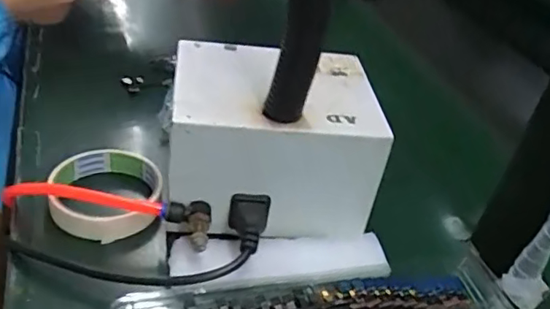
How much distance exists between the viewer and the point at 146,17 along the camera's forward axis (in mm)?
788

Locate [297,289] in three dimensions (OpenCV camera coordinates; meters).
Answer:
(0.016, 0.092, 0.383)

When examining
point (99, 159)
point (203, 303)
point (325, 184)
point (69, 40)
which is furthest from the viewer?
point (69, 40)

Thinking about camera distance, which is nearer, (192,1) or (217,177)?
(217,177)

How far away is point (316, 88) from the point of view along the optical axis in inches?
16.67

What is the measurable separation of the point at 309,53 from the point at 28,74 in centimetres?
36.4

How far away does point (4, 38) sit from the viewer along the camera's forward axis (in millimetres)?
555

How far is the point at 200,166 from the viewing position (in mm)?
389

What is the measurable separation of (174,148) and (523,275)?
0.257m

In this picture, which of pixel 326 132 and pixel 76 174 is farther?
pixel 76 174

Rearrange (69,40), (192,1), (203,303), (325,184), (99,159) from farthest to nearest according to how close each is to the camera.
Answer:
(192,1)
(69,40)
(99,159)
(325,184)
(203,303)

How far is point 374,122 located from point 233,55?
131mm

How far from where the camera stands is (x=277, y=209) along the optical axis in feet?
1.372

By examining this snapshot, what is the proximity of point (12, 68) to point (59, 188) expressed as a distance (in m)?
0.438

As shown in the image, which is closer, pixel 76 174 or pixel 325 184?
pixel 325 184

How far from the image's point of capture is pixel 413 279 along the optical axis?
0.409 meters

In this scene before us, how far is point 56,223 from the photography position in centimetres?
42.1

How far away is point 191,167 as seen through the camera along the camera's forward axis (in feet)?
1.276

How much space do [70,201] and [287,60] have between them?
189 mm

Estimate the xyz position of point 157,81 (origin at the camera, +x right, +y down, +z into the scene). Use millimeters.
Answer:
(-123, -76, 582)

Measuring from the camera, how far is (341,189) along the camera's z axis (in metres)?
0.408

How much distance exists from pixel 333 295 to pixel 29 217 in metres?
0.242

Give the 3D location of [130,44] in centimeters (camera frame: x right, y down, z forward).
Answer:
(-18.4, -14.0, 70.9)
